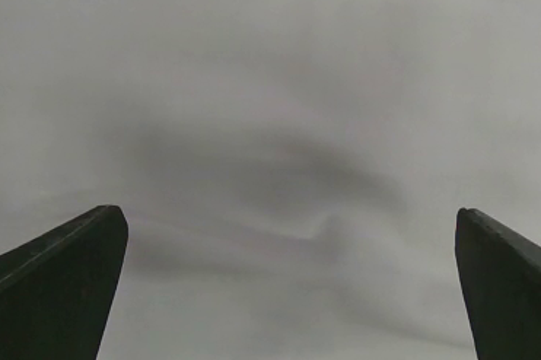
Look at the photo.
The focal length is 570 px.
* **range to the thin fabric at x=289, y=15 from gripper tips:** 2.6 inches
